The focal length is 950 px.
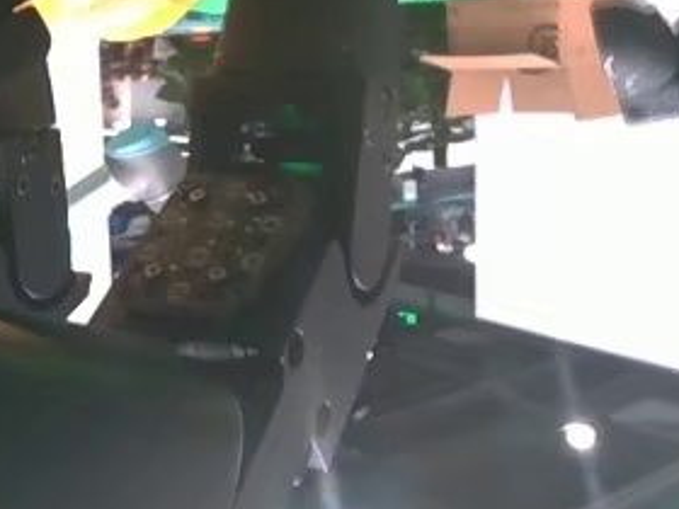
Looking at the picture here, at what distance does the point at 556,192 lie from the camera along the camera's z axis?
269.3 cm

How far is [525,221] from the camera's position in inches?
110.06

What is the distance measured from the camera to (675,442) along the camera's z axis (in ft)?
15.060

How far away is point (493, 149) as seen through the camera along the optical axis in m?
2.813

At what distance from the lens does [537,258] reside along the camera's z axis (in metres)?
2.798

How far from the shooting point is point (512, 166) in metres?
2.776

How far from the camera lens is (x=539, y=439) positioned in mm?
4642

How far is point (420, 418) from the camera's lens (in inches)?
192.91

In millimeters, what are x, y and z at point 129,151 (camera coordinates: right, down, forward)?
(-360, -176, 1586)

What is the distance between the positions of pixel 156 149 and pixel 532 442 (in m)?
3.431

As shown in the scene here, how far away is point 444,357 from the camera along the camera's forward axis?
5.618m

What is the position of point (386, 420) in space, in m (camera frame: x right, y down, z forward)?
(0.224, 0.817, 4.876)

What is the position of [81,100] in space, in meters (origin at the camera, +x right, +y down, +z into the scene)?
(-0.523, -0.310, 1.852)
